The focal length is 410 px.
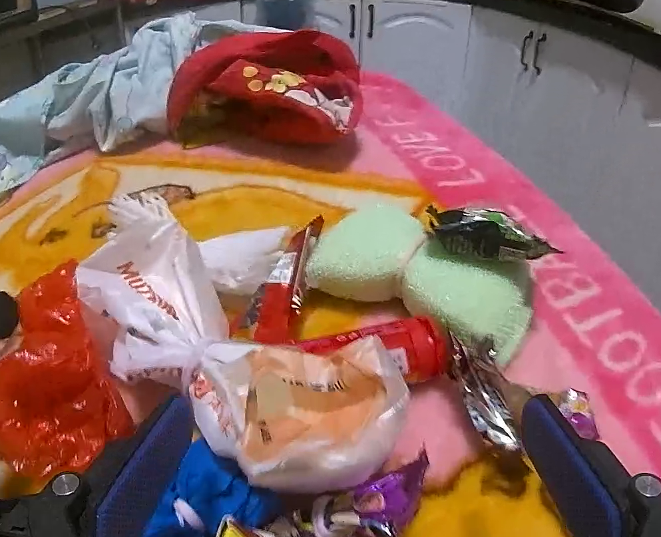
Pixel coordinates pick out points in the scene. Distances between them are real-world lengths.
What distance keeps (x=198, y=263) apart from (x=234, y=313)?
0.042 metres

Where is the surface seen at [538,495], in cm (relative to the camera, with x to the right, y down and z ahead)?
(9.3, 10.2, 14.6)

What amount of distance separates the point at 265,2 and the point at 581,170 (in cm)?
110.2

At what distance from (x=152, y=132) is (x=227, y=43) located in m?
0.143

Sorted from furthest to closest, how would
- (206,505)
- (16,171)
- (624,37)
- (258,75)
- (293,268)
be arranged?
(624,37)
(16,171)
(258,75)
(293,268)
(206,505)

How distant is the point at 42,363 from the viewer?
0.489ft

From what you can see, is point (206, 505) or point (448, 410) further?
point (448, 410)

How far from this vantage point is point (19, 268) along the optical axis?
0.273 metres

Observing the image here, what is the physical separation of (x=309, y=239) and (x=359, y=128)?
0.833 feet

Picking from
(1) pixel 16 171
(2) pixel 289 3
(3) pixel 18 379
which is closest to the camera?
(3) pixel 18 379

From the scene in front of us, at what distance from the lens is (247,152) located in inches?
16.02

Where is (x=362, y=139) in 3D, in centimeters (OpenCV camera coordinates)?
(3.3, -14.1, 43.0)

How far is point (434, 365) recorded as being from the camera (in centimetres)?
18.5

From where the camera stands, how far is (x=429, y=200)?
13.14 inches

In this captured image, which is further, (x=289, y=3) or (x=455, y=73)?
(x=455, y=73)

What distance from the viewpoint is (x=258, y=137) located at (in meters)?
0.432

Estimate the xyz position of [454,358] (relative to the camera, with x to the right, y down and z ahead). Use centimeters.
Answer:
(5.8, 4.2, 18.1)

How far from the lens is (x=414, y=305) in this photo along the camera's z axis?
21.3 centimetres

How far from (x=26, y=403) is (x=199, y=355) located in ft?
0.313

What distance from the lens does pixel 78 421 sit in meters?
0.148

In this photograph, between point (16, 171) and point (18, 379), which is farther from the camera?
point (16, 171)

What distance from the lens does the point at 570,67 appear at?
813mm

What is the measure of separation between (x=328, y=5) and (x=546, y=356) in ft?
4.541
